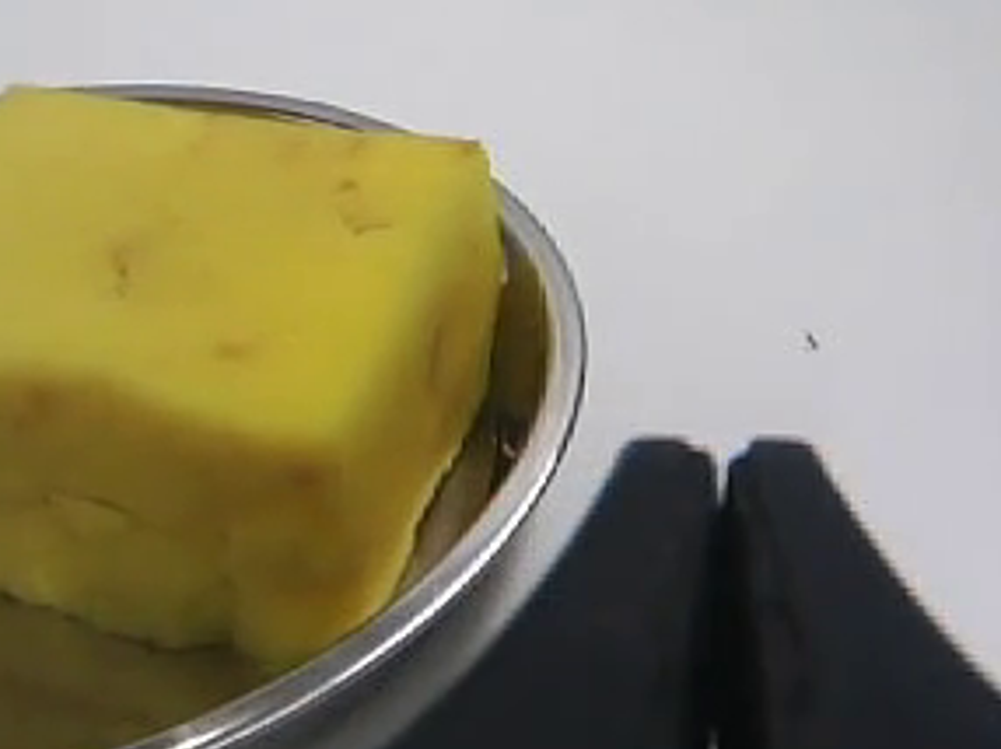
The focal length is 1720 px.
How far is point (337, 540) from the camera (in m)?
0.33
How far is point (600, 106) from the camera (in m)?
0.54
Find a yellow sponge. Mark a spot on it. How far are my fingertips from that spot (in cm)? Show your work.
Where the fingertips would meet: at (718, 653), depth ≈ 12.0 cm
Yellow sponge: at (134, 372), depth ≈ 32.4 cm
Forward = object depth - fingertip depth = 32.4 - 12.0 = 20.4 cm
Right of the fingertips ≈ -10.7 cm
Down from the fingertips ≈ 0.4 cm
Total distance = √(forward² + right² + down²) = √(20.4² + (-10.7)² + 0.4²) = 23.0 cm
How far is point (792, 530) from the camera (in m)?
0.10
